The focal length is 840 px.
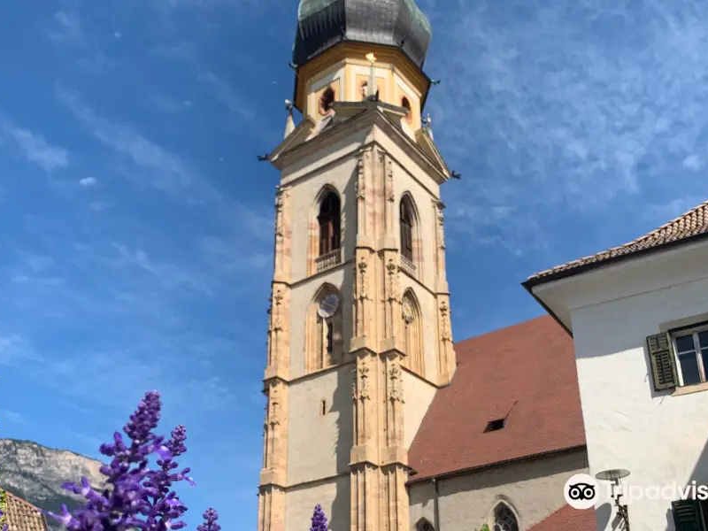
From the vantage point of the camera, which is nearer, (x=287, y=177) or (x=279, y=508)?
(x=279, y=508)

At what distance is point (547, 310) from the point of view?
521 inches

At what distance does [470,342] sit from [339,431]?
6828 mm

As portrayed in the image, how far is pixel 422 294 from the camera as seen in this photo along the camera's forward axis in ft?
97.9

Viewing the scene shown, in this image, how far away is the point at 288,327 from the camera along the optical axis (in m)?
29.3

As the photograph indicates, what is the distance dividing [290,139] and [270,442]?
1223cm

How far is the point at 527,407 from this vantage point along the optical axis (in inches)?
975

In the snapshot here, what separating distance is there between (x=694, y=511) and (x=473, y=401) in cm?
1673

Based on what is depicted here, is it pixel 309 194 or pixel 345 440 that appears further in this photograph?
pixel 309 194

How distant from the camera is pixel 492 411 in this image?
1012 inches

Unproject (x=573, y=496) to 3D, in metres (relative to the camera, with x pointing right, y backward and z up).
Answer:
(3.13, -11.89, -3.30)

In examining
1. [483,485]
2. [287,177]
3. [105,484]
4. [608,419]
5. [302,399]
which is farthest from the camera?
[287,177]

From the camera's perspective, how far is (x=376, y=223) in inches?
1127

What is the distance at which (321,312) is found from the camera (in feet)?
94.4

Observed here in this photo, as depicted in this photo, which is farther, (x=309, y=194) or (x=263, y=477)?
(x=309, y=194)

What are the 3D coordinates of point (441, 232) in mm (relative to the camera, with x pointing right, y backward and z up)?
(3346, -32116, 1274)

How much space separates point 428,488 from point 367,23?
62.1 feet

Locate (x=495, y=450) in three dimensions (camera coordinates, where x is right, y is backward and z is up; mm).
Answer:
(3981, -23576, -5228)

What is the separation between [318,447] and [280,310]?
550cm

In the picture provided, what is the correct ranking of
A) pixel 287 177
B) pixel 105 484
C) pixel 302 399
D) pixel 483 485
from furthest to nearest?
pixel 287 177
pixel 302 399
pixel 483 485
pixel 105 484

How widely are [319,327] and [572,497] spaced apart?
56.5 feet

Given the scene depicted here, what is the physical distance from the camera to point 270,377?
92.0 feet

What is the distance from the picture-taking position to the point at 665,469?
10.7 m
